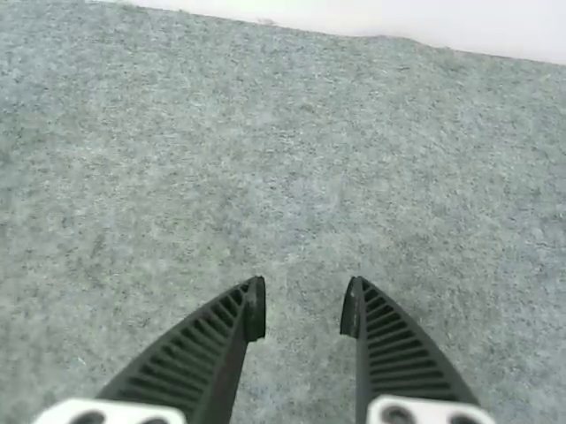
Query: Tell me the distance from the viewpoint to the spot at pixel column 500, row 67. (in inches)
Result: Estimated at 14.5 in.
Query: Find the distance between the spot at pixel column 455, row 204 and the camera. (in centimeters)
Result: I'd say 28.0 cm.
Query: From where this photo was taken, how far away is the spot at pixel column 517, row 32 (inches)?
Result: Approximately 14.2 in.
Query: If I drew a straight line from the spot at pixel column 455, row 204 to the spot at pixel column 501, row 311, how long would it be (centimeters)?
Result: ~7.7 cm
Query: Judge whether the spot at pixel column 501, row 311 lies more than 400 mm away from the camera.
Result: Nope.
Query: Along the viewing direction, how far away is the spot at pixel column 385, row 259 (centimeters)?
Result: Roughly 25.0 cm from the viewpoint.
